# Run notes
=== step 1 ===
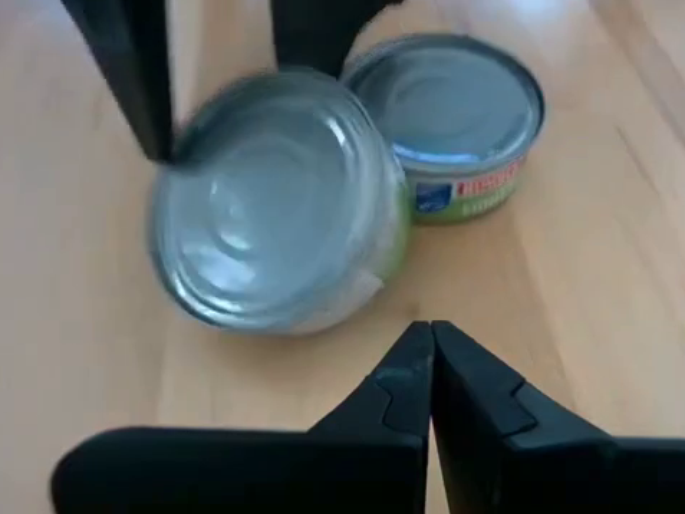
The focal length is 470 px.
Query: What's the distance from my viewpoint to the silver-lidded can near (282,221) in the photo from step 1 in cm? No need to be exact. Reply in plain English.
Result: About 14 cm from the camera.
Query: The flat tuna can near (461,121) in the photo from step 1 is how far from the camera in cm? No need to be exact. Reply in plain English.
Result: Its depth is about 18 cm.
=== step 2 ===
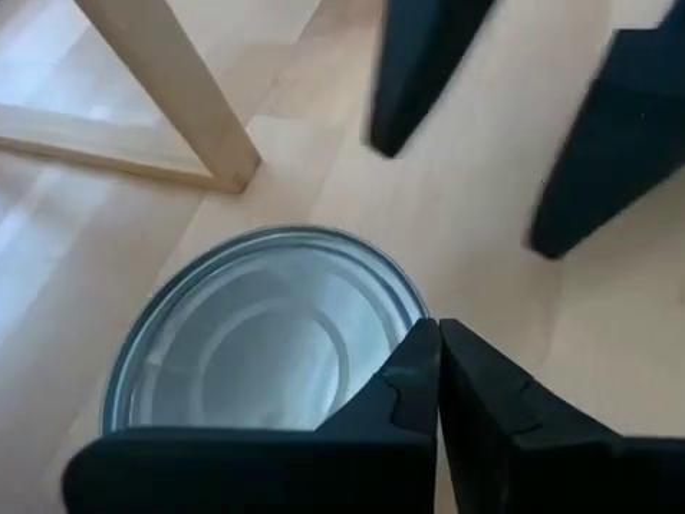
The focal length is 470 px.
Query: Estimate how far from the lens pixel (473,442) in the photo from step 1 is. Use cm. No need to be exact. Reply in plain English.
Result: Around 7 cm.
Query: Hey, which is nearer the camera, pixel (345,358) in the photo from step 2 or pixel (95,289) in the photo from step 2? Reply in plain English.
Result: Pixel (345,358) in the photo from step 2 is in front.
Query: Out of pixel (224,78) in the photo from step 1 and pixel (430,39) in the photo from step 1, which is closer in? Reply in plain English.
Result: Pixel (430,39) in the photo from step 1, it seems.
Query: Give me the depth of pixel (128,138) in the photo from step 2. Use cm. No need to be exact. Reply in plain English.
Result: About 22 cm.
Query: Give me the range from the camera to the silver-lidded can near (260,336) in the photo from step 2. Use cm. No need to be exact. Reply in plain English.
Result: 13 cm from the camera.
